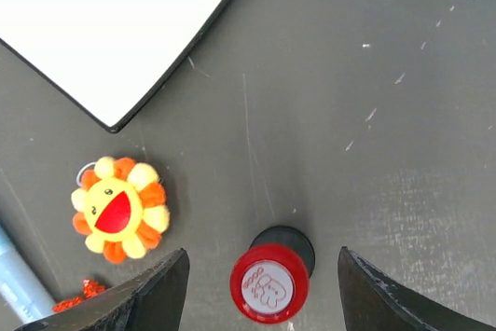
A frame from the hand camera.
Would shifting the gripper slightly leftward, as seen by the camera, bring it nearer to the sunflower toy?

Yes

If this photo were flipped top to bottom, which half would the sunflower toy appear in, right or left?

Left

